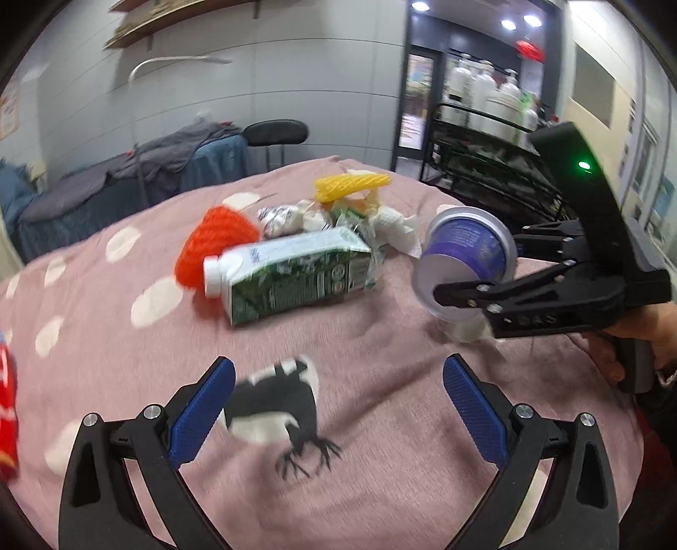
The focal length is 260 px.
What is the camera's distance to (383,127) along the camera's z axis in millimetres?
1134

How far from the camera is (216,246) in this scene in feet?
0.595

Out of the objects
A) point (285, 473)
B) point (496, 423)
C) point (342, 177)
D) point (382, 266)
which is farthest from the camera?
point (382, 266)

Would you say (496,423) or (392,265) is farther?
(392,265)

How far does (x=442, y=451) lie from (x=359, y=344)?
0.100m

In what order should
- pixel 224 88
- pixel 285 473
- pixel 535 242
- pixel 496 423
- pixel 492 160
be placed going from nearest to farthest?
pixel 496 423, pixel 285 473, pixel 535 242, pixel 492 160, pixel 224 88

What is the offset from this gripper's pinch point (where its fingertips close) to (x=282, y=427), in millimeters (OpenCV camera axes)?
(-32, 46, -2)

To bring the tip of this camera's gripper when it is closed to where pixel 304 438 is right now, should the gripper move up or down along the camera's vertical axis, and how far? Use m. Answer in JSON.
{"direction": "down", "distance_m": 0.050}

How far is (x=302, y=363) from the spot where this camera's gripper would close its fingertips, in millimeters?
37

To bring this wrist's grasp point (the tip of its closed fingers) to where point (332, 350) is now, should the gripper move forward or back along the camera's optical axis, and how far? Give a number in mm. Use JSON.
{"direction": "forward", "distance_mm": 53}

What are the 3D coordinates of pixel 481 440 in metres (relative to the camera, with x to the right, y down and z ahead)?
(0.050, 0.055, 0.069)

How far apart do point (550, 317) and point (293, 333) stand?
0.555 feet

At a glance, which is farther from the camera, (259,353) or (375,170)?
(375,170)

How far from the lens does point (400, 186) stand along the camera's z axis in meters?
0.378

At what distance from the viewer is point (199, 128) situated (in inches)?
32.65

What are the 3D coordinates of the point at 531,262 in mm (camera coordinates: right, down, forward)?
(221, -25, 241)

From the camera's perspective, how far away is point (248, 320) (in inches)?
7.76

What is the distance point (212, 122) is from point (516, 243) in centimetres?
128.8

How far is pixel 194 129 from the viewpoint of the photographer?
799mm

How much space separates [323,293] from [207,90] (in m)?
1.453

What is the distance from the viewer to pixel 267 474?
111 mm

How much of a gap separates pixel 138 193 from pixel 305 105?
885 millimetres

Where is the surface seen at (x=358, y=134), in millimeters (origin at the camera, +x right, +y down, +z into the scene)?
(94, -763, 1166)

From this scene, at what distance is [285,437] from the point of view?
125 millimetres

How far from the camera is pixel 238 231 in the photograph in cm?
19.7

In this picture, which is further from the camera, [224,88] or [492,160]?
[224,88]

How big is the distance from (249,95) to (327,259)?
1324 mm
